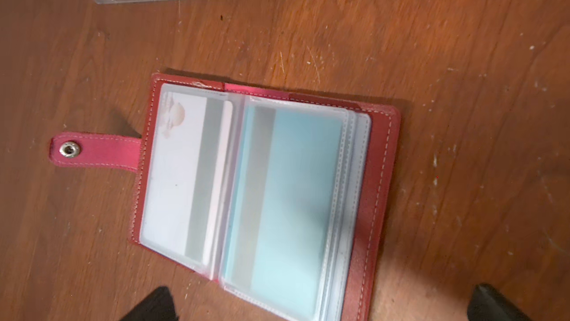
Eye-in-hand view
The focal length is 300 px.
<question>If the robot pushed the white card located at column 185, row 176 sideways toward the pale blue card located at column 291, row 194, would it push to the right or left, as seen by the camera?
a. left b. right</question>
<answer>b. right</answer>
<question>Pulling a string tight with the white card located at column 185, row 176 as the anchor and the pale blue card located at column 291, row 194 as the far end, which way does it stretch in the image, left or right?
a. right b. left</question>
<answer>a. right</answer>
